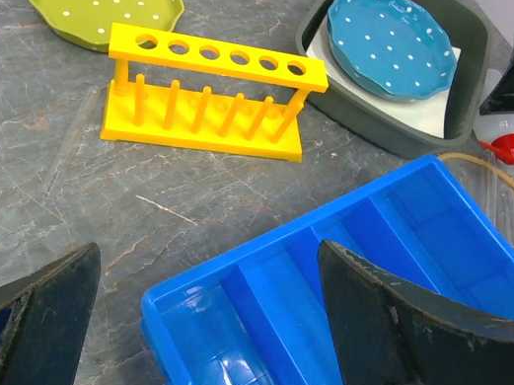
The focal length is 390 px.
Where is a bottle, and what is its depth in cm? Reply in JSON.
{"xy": [497, 130], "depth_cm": 53.7}
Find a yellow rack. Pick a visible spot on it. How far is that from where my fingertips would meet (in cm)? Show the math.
Where the fingertips would meet: at (208, 252), depth ~ 14.9 cm
Yellow rack: at (173, 115), depth ~ 41.4 cm
Ahead = object depth - fingertip depth = 41.4 - 14.9 = 26.5 cm
Right of the fingertips ~ -4.1 cm
Down from the fingertips ~ -11.3 cm
Straight-line distance = sqrt(ahead**2 + right**2 + down**2) = sqrt(26.5**2 + (-4.1)**2 + (-11.3)**2) = 29.1 cm
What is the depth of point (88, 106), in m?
0.437
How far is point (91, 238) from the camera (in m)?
0.370
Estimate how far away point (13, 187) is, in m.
0.374
